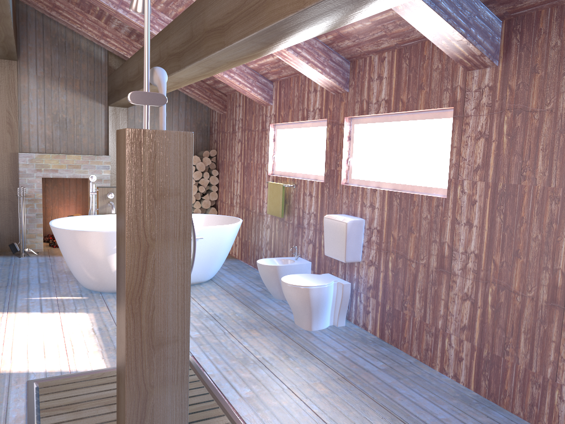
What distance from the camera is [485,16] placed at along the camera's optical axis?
272cm

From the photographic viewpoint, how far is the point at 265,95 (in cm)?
549

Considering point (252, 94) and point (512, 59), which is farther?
point (252, 94)

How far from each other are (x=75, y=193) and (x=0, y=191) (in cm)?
161

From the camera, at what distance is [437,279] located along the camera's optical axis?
328 centimetres

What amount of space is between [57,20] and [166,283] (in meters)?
5.36

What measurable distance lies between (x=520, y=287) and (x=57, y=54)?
6.28m

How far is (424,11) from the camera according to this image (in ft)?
8.56

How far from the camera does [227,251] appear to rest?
5.29 metres

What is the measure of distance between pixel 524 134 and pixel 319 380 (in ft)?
6.19

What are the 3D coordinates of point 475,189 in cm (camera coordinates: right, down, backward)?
(117, -14, -297)

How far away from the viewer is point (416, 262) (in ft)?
11.3

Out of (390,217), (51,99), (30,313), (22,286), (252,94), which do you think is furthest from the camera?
(51,99)

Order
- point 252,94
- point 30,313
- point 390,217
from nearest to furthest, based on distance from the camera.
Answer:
1. point 390,217
2. point 30,313
3. point 252,94

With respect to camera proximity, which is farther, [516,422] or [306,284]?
[306,284]

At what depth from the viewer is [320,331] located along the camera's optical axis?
3946mm

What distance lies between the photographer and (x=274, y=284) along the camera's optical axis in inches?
183

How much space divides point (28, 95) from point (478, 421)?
6.36 m

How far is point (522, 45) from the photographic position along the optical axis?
2674mm

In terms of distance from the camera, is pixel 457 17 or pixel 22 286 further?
pixel 22 286

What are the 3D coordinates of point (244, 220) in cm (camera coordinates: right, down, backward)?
(-49, 11, -636)

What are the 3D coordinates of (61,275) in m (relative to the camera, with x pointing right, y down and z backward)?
(-2.41, 0.70, -5.34)

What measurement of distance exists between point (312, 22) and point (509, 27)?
131 cm
